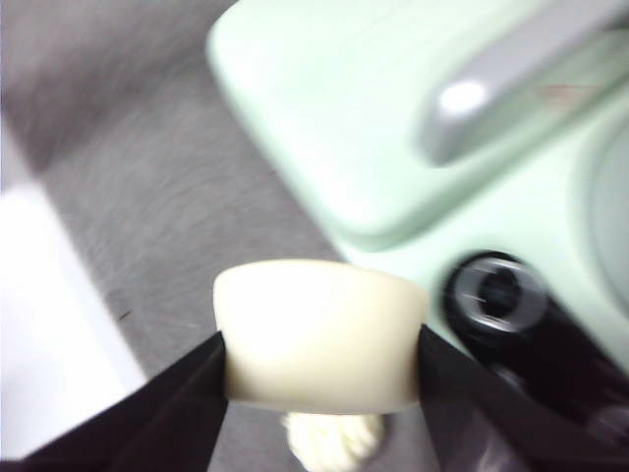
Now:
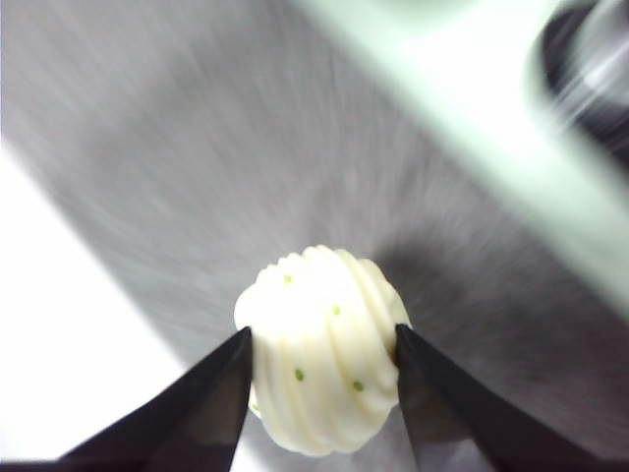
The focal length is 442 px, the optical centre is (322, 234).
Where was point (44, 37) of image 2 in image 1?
[129, 183]
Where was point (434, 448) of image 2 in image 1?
on the gripper
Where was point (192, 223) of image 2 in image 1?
hidden
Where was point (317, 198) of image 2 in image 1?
hidden
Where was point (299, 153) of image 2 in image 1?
hidden
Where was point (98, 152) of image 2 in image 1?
[156, 275]
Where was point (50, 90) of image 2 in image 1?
[128, 223]
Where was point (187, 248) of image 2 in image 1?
hidden
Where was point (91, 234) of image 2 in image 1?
[141, 336]
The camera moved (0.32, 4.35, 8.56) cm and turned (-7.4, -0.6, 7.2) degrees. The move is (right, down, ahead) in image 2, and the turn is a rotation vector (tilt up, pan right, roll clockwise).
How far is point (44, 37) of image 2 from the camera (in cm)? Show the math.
In image 1: (129, 183)
Lens distortion: small
With the camera's turn undone = (129, 183) rotated by (7.4, 0.6, -7.2) degrees = (122, 149)
Shift in y = 149 - 37 = 112 px
Pixels from centre = 149 - 234 = -85 px
Depth = (focal length · move down - pixels from centre · move ahead) / shift = (442 · 4.35 - (-85) · 8.56) / 112 = (1922.7 - (-727.6)) / 112 = 2650.3 / 112 = 23.7 cm
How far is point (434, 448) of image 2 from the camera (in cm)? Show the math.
In image 1: it moves with the camera, so can't triangulate
Estimated depth ≈ 9.0 cm
